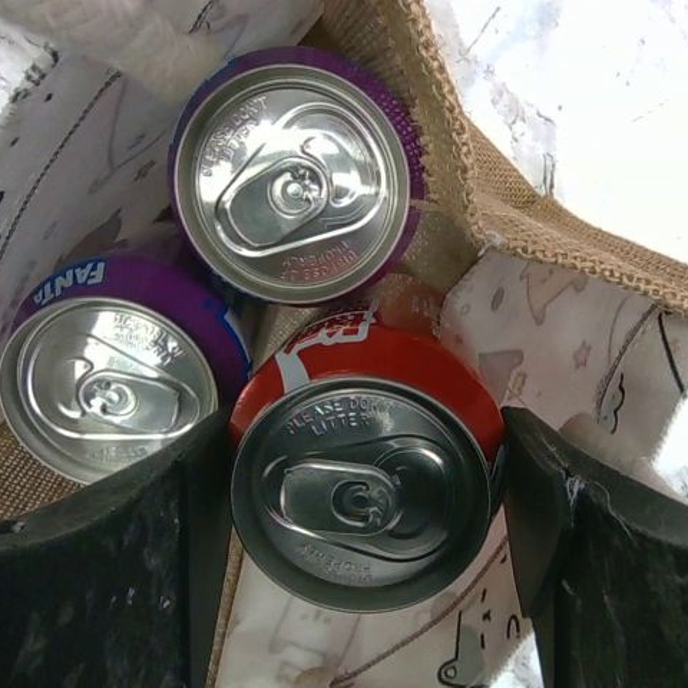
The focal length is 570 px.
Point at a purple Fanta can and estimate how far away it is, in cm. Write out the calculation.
Pixel: (126, 350)
Opposite edges: (10, 427), (214, 287)
Span in pixels = √((214 − 10)² + (427 − 287)²) = 247 px
Actual span ≈ 6.1 cm
Distance = focal length × actual span ÷ span in pixels = 570 × 6.1 ÷ 247 = 14.1 cm
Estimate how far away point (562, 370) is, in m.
0.163
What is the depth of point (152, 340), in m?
0.139
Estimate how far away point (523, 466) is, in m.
0.114
